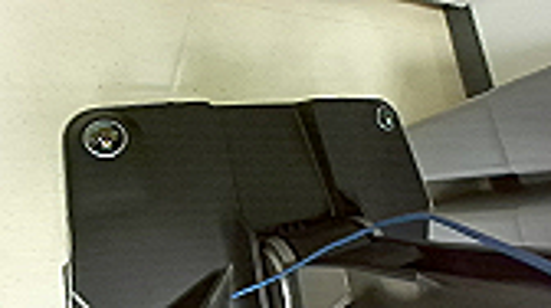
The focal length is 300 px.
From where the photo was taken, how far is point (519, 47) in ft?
3.666

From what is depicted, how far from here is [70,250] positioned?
0.378m

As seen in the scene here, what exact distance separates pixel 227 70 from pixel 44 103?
43.7 cm

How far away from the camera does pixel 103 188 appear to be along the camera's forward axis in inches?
16.07

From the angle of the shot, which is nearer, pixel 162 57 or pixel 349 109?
pixel 349 109

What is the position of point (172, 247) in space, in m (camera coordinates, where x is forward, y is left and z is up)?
(0.417, 0.144, -0.131)

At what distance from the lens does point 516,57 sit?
1130 millimetres

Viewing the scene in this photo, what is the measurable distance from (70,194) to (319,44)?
0.863 meters

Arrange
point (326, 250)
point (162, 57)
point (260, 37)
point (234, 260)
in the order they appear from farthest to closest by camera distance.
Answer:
1. point (260, 37)
2. point (162, 57)
3. point (234, 260)
4. point (326, 250)

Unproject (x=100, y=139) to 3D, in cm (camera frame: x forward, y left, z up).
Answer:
(41.2, 24.1, 2.0)

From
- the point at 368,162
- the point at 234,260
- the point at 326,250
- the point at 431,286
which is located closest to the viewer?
the point at 431,286

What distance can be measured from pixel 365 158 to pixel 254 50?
1.660ft

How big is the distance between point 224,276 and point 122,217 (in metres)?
0.353

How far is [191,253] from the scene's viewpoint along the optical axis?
16.56 inches

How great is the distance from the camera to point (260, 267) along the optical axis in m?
0.401

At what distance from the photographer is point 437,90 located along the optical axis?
1.236m

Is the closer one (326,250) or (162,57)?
(326,250)

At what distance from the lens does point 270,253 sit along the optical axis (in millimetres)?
392

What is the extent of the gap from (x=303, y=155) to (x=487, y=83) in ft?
3.553

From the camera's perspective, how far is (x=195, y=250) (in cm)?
42.2

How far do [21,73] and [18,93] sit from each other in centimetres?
4.5

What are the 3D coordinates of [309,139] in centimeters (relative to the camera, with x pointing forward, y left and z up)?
(59.1, -6.9, 2.9)

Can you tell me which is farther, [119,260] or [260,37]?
[260,37]
